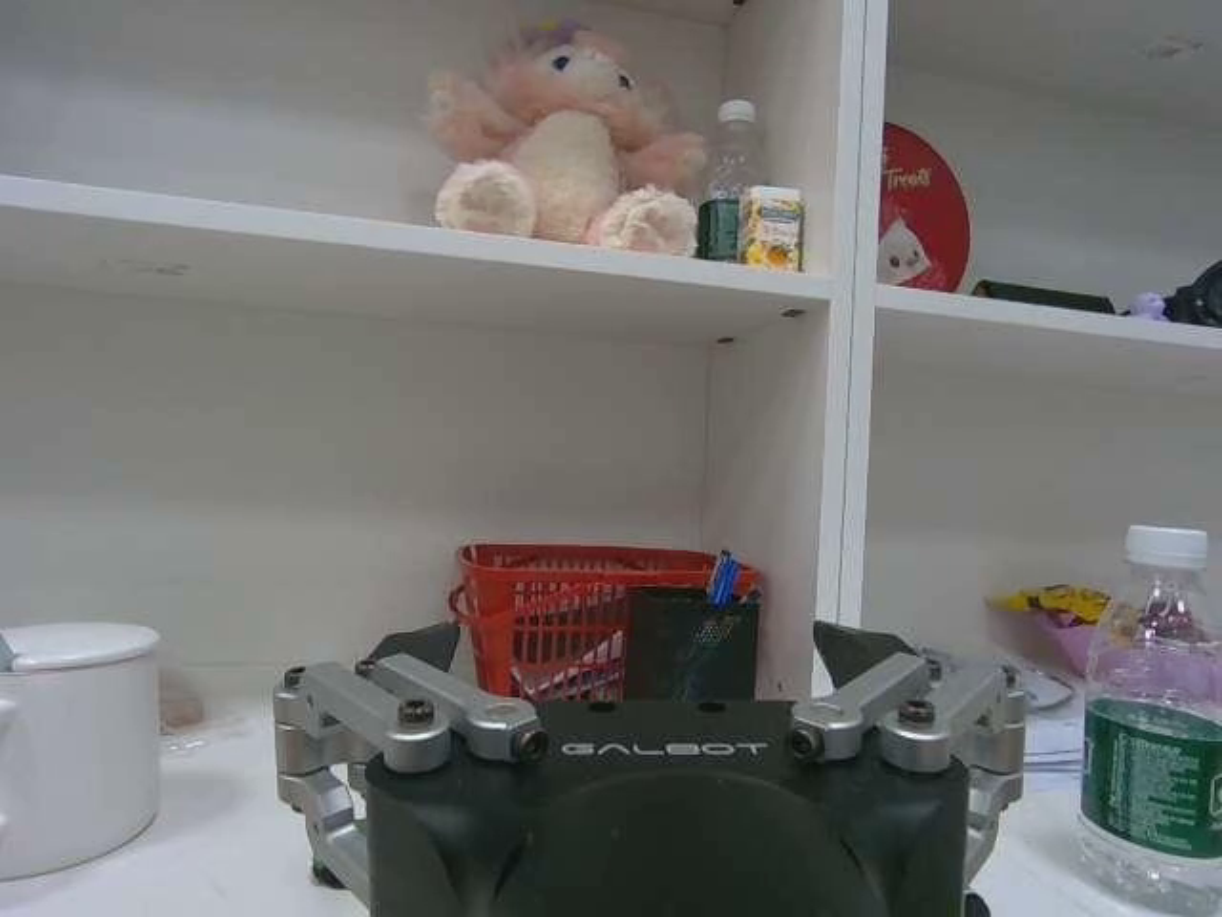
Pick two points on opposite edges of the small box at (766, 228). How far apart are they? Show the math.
Actual size ≈ 4.8 cm
Edge pixels: (739, 228), (800, 228)
Size in pixels = 800 − 739 = 61 px
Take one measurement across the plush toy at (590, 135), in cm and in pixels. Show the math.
Actual size ≈ 23.1 cm
Edge pixels: (432, 116), (703, 149)
Size in pixels = √((703 − 432)² + (149 − 116)²) = 273 px
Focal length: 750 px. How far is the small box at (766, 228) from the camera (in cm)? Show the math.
Depth = focal length × actual size / size in pixels = 750 × 4.8 / 61 = 59.0 cm
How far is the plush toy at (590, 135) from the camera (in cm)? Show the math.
Depth = focal length × actual size / size in pixels = 750 × 23.1 / 273 = 63.5 cm
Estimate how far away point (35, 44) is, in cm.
63.8
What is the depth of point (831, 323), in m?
0.556
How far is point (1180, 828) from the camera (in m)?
0.339
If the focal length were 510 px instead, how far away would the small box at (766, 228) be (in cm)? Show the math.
Depth = focal length × actual size / size in pixels = 510 × 4.8 / 61 = 40.1 cm
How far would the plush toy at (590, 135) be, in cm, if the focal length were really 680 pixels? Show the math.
Depth = focal length × actual size / size in pixels = 680 × 23.1 / 273 = 57.5 cm
